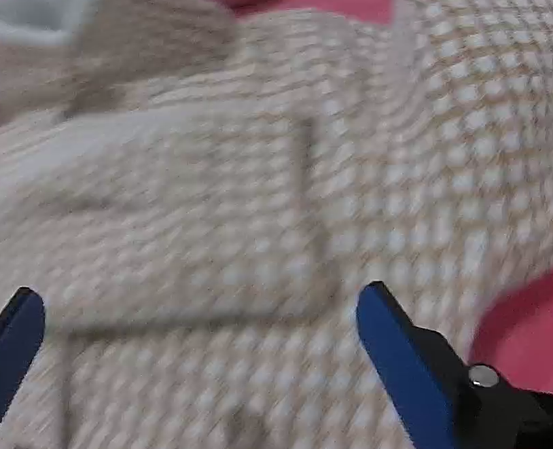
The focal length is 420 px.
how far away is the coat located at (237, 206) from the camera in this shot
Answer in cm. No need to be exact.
roughly 19cm
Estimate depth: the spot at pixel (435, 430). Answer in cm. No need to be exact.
roughly 7cm
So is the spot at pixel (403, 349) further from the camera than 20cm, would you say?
nope
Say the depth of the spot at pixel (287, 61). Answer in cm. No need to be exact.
roughly 24cm
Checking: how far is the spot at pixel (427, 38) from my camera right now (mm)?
roughly 167mm
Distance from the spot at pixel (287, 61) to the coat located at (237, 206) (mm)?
roughly 108mm
